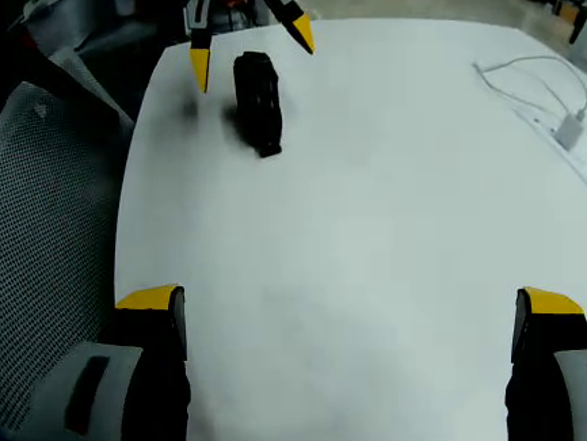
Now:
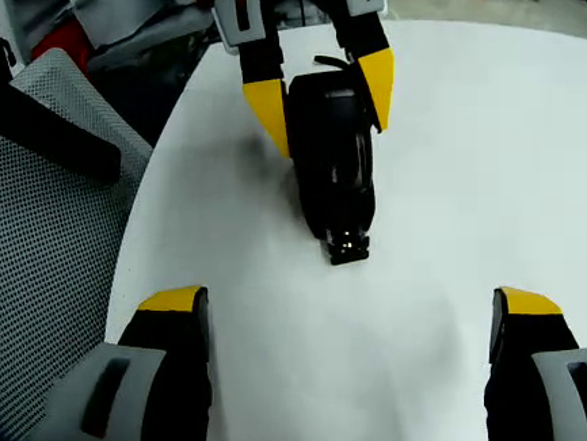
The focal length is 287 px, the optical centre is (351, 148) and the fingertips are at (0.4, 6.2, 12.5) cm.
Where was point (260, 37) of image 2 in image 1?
[204, 27]
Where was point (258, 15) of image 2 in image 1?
[205, 15]
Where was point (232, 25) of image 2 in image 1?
[192, 19]
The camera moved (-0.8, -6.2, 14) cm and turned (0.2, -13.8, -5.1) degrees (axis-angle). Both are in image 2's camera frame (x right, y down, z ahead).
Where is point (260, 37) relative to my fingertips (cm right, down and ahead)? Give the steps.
Same point in image 1: (204, 27)
Lens distortion: too large to triangulate
Depth by eye ≈ 14.4 cm
Right of the camera ≈ -5.0 cm
Down from the camera ≈ -6.1 cm
Offset = (right, down, depth) − fingertips = (-5.0, -6.1, 14.4) − (0.4, 6.2, 12.5) = (-5.4, -12.3, 1.9) cm
If I closed now, would that point be between the fingertips? no
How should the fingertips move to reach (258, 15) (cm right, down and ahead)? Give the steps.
Same point in image 1: (205, 15)
Lens distortion: too large to triangulate
Depth by eye ≈ 14.0 cm
Right of the camera ≈ -5.1 cm
Down from the camera ≈ -7.3 cm
Offset = (right, down, depth) − fingertips = (-5.1, -7.3, 14.0) − (0.4, 6.2, 12.5) = (-5.5, -13.5, 1.5) cm
If I closed now, would that point be between the fingertips? no
